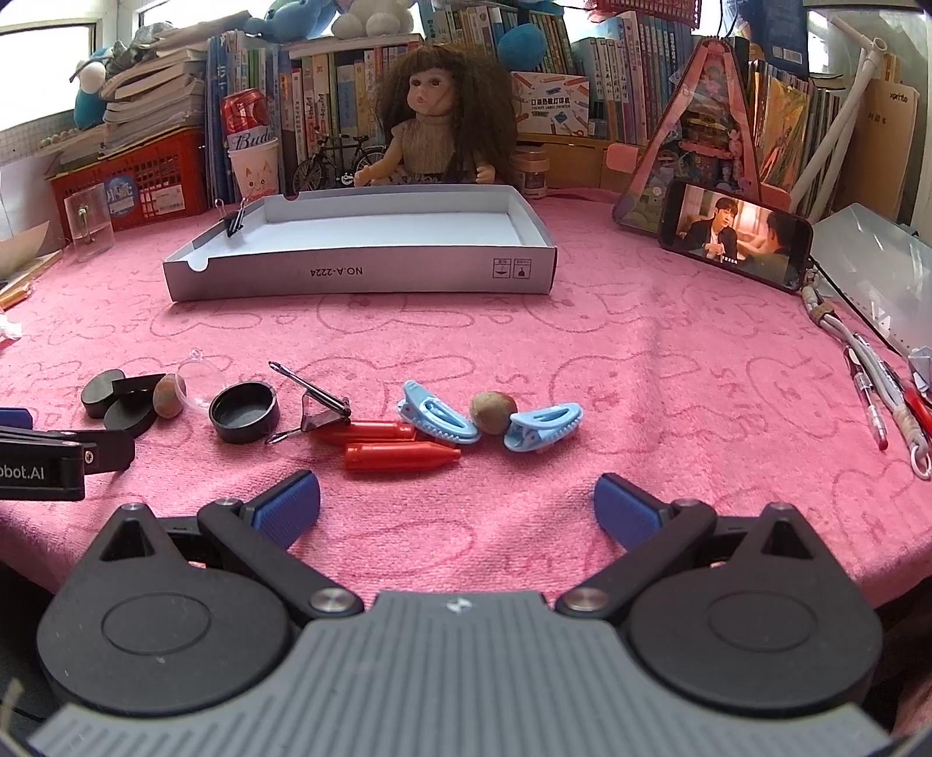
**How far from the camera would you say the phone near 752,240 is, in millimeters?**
357 mm.

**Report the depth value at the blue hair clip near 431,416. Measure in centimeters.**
17.9 cm.

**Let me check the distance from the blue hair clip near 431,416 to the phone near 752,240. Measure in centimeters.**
38.8 cm.

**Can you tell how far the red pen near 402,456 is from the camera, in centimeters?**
16.6 cm.

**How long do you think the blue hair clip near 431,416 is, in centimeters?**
3.4 cm.

